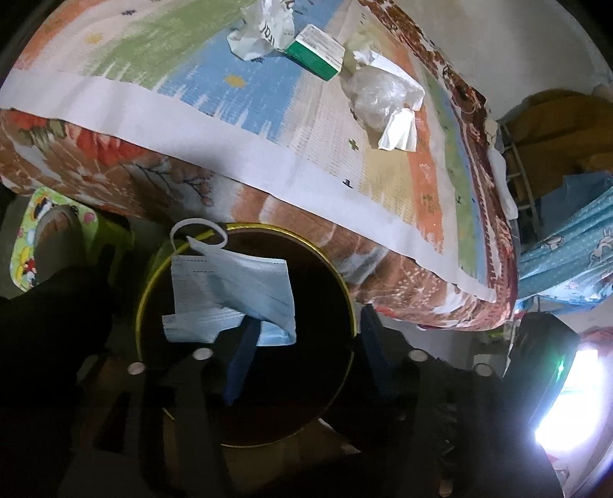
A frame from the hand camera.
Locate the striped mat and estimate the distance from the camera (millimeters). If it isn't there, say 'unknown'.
(x=267, y=114), 186 mm
